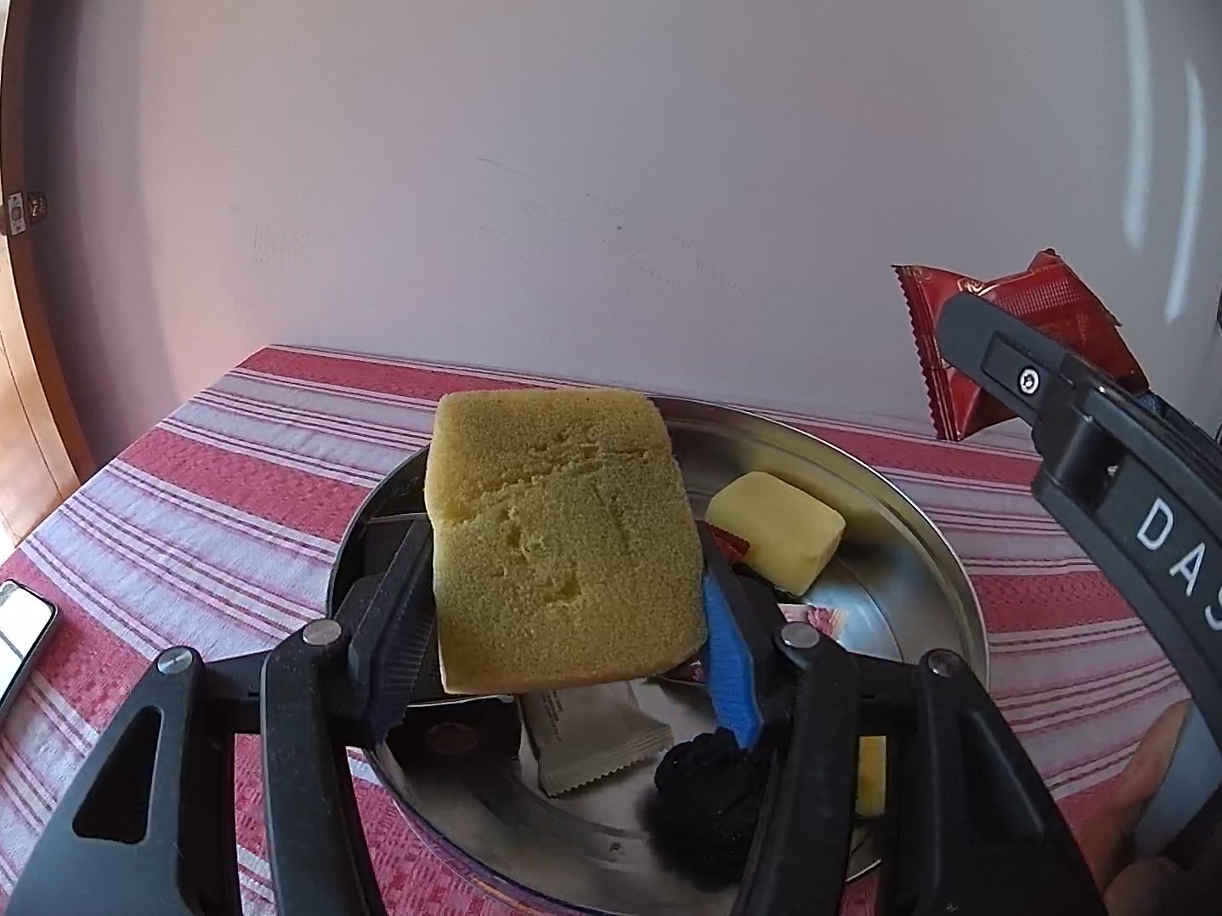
object width the yellow sponge at (564, 544): 5.2 centimeters
foreground pick, the yellow sponge at (564, 544) vs the beige sachet at (594, 738): the yellow sponge
Distance (the round metal tray at (953, 559), the beige sachet at (594, 738)): 17.3 centimeters
